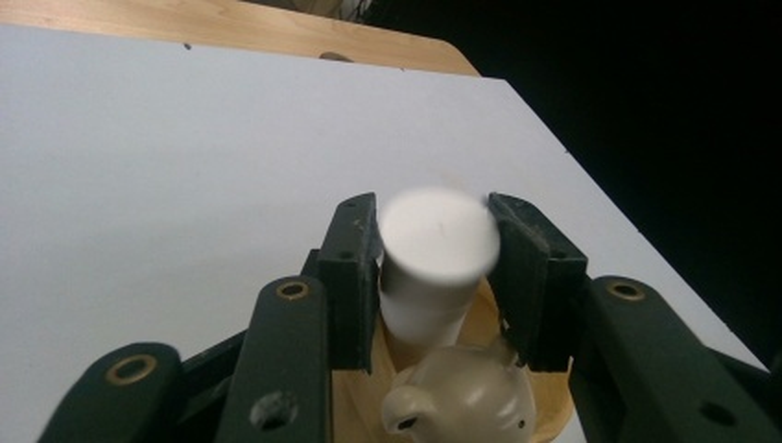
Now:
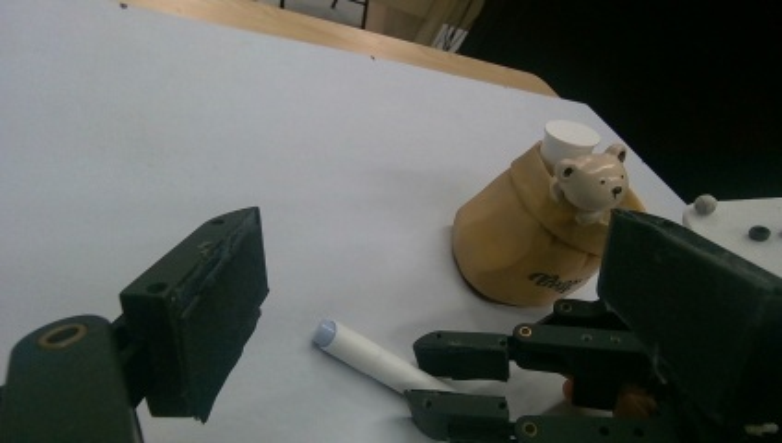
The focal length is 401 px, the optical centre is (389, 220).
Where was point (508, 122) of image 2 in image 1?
[400, 126]
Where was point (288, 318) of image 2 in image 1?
out of view
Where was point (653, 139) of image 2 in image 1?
[577, 101]
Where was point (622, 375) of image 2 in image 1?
on the gripper
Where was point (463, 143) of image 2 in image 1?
[326, 177]
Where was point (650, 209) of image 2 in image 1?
[574, 222]
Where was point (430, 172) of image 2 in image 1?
[257, 251]
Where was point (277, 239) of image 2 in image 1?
out of view
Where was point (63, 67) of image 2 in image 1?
out of view
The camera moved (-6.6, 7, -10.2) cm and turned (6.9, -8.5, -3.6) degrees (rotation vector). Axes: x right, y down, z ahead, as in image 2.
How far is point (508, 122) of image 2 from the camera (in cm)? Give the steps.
Match in image 1: (400, 126)
Lens distortion: small
Corrected for the turn = (400, 126) rotated by (-6.9, 8.5, 3.6) degrees = (464, 177)
Disparity in y = 177 - 122 = 55 px
Pixels from centre = 177 - 220 = -43 px
Depth = (focal length * move down - pixels from centre * move ahead) / disparity = (401 * 7 - (-43) * (-10.2)) / 55 = (2807 - 438.6) / 55 = 2368.4 / 55 = 43.1 cm
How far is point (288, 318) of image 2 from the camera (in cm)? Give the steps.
Match in image 1: out of view, so can't triangulate
Depth by eye: about 17.1 cm
